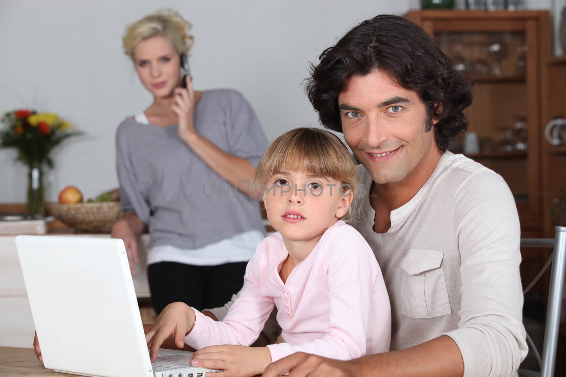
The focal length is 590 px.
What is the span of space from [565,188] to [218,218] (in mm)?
2220

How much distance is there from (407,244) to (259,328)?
1.17 ft

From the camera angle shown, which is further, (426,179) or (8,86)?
(8,86)

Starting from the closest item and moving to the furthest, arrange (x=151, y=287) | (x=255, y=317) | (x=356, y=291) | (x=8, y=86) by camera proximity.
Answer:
(x=356, y=291)
(x=255, y=317)
(x=151, y=287)
(x=8, y=86)

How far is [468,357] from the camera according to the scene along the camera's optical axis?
0.92m

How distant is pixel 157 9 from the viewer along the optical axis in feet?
11.3

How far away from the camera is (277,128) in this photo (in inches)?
139

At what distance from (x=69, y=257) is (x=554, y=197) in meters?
3.22

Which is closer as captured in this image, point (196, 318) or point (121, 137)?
point (196, 318)

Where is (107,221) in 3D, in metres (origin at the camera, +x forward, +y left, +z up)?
(2.55, 0.76, -0.14)

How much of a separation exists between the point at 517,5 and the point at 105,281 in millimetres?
3372

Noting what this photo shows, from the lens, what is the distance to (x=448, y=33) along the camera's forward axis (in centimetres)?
347

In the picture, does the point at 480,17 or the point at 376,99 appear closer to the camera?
the point at 376,99

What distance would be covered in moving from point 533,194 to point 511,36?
3.10 feet

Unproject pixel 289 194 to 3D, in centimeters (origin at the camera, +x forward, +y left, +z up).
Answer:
(112, -1, -1)

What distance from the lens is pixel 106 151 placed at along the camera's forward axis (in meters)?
3.46

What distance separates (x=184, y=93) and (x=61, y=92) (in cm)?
152

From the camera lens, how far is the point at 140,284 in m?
2.53

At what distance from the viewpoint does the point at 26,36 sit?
3420 mm

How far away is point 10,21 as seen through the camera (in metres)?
3.41

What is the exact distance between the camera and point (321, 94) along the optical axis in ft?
4.58

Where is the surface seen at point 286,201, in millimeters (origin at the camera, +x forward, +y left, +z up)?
(1122, -6, -24)

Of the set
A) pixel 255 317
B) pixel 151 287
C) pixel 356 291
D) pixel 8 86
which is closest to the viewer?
pixel 356 291
